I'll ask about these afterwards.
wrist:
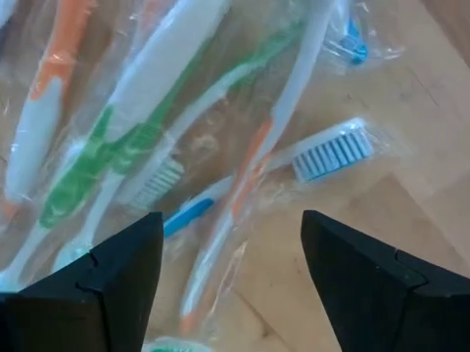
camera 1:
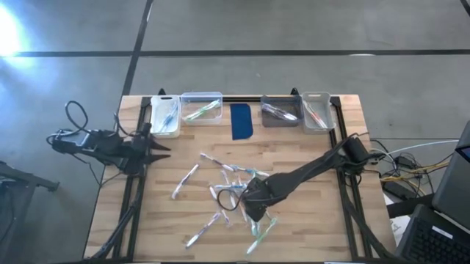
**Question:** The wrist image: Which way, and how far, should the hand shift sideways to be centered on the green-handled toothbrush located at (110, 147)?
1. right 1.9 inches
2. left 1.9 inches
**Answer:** 2

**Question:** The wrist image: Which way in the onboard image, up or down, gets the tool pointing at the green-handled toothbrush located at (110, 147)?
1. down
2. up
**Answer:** 2

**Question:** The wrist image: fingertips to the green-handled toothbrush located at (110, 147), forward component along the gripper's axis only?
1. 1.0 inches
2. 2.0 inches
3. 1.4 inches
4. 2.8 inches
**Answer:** 1

